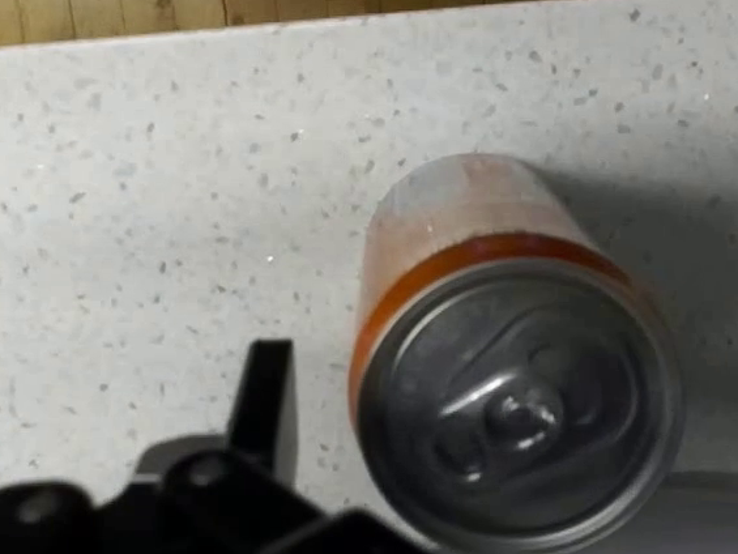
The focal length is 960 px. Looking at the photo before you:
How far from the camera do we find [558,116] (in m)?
0.250

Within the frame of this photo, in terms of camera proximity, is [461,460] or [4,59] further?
[4,59]

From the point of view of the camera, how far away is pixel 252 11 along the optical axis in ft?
3.709

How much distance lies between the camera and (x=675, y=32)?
0.246 m

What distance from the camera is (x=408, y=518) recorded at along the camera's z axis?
0.168 meters

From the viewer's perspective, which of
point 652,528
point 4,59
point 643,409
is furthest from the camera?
point 652,528

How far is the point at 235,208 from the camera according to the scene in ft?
0.835

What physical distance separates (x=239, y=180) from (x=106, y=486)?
9.7cm

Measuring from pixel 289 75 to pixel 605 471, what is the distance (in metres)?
0.133

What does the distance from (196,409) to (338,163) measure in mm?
79

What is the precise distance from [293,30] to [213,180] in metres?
0.044

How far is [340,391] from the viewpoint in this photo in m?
0.266

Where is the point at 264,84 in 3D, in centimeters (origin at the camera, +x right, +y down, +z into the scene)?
(-2.7, -5.0, 24.7)

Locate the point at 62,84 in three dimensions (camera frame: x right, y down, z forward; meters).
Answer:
(-0.079, -0.050, 0.247)

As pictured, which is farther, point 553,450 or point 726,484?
point 726,484

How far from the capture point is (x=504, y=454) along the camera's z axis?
165mm

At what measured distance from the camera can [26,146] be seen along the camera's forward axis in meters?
0.251

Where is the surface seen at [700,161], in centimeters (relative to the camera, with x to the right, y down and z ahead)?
(8.8, -3.1, 25.3)

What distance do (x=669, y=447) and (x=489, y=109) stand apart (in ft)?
0.371

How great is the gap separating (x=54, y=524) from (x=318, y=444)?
16.7 cm

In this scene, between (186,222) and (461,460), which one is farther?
(186,222)

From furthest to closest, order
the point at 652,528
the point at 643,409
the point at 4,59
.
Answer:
the point at 652,528 → the point at 4,59 → the point at 643,409

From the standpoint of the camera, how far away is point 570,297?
160mm
